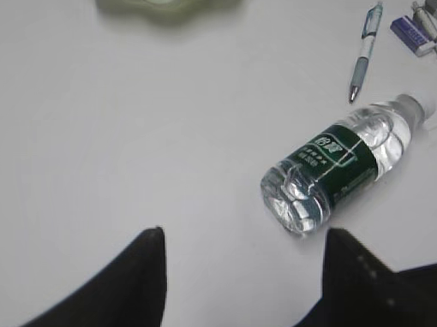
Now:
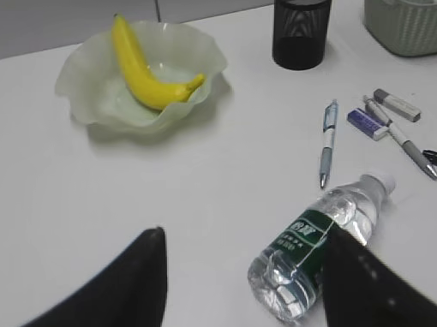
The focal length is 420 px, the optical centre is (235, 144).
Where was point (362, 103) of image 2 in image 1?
[410, 10]
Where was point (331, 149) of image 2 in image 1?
[367, 59]
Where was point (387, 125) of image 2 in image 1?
[435, 40]
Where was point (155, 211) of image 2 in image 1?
[166, 101]
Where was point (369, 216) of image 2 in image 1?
[402, 140]
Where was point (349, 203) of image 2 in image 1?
[382, 124]
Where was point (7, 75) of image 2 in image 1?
out of view
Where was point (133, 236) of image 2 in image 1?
[140, 125]
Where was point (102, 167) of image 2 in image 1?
[110, 43]
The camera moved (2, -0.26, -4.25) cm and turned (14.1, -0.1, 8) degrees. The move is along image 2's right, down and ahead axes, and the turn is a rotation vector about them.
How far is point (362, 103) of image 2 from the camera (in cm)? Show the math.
Same point in image 1: (410, 10)
Lens distortion: small
Corrected for the turn = (410, 10) rotated by (-14.1, 0.1, -8) degrees = (389, 96)
Disparity in x = 389 - 362 = 27 px
Pixels from centre = 389 - 235 = 154 px
Depth = (focal length × move right - pixels from centre × move ahead) / disparity = (420 × 2 - 154 × (-4.25)) / 27 = (840 - (-654.5)) / 27 = 1494.5 / 27 = 55.4 cm
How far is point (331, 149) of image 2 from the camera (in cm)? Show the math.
Same point in image 1: (367, 59)
Lens distortion: small
Corrected for the turn = (367, 59) rotated by (-14.1, 0.1, -8) degrees = (359, 146)
Disparity in x = 359 - 331 = 28 px
Pixels from centre = 359 - 235 = 124 px
Depth = (focal length × move right - pixels from centre × move ahead) / disparity = (420 × 2 - 124 × (-4.25)) / 28 = (840 - (-527)) / 28 = 1367 / 28 = 48.8 cm
